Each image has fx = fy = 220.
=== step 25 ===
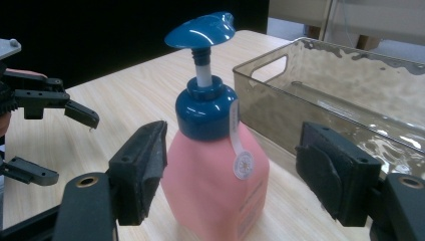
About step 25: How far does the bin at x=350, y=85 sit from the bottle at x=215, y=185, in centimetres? 28.4 cm.
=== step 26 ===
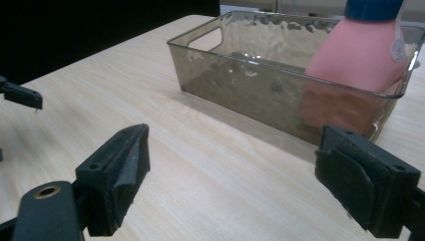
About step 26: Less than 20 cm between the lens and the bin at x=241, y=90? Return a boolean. False
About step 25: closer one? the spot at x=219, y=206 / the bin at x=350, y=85 The spot at x=219, y=206.
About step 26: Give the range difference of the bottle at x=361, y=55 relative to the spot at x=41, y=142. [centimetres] -12.4 cm.
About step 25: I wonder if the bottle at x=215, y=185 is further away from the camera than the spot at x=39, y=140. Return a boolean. False
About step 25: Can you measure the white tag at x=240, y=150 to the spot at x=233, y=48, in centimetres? 44.6 cm.
